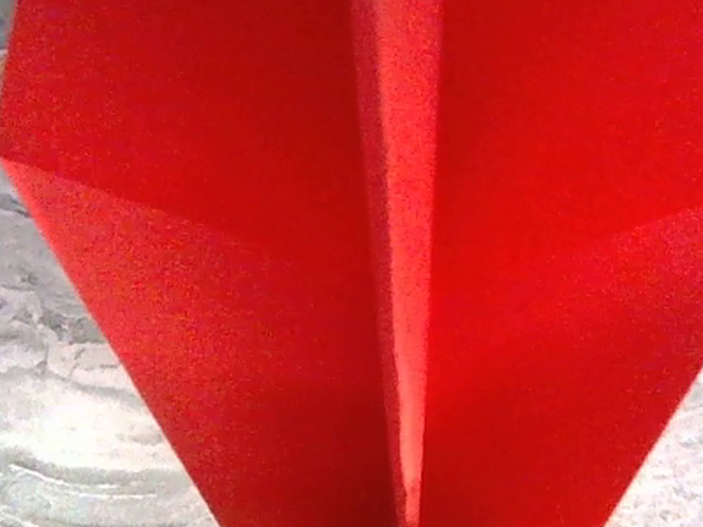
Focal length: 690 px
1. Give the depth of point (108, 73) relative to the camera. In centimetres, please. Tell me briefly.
The depth is 6.4 centimetres.
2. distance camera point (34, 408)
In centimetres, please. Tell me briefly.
11.7 centimetres.
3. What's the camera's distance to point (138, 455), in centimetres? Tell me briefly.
Estimated at 11.9 centimetres.
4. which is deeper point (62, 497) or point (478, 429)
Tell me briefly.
Point (62, 497), it's more distant.
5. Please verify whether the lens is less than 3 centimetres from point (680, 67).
no
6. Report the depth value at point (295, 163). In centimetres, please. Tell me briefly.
The depth is 6.3 centimetres.
